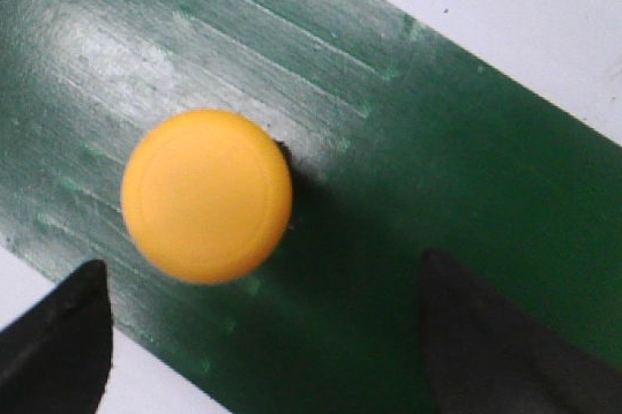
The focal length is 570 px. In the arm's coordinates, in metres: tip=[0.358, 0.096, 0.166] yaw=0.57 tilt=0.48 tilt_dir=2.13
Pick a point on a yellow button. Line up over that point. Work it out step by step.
Yellow button: pixel (207, 192)
Spot straight below the gripper: (273, 265)
Error right in the picture ≈ -0.014 m
Error up in the picture ≈ 0.023 m
Picture right, in the arm's axes = (cos(yaw), sin(yaw)) = (cos(0.57), sin(0.57)) = (0.842, 0.540)
Picture up, in the arm's axes = (-sin(yaw), cos(yaw)) = (-0.540, 0.842)
Move = error right · picture right + error up · picture up = -0.014 · (0.842, 0.540) + 0.023 · (-0.540, 0.842) = (-0.024, 0.012) m
Target = tip + move = (0.358, 0.096) + (-0.024, 0.012) = (0.334, 0.108) m
Distance to move = √((-0.024)² + 0.012²) = 0.027 m
Lined up before the move (within 0.02 m)? 0.027 ≥ 0.02, so no
